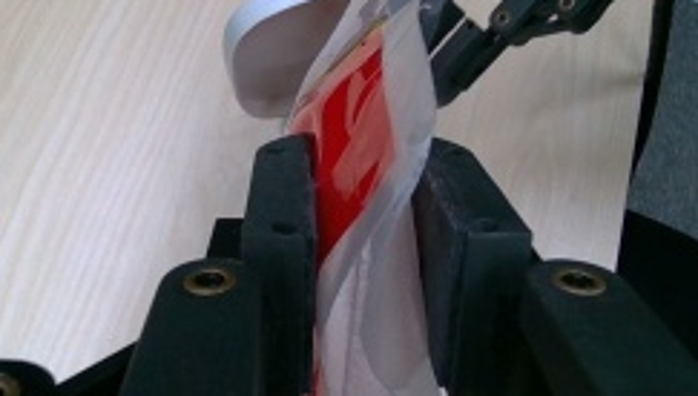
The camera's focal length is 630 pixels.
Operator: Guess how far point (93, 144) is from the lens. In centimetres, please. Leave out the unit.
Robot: 39.3
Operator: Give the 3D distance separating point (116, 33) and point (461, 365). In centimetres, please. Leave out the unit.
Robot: 40.1
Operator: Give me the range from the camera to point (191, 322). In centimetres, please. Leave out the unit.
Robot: 6.9
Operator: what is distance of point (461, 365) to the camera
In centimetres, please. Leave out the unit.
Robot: 9.0
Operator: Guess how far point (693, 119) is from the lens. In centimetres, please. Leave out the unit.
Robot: 113.2
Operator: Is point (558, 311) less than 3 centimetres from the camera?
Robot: No
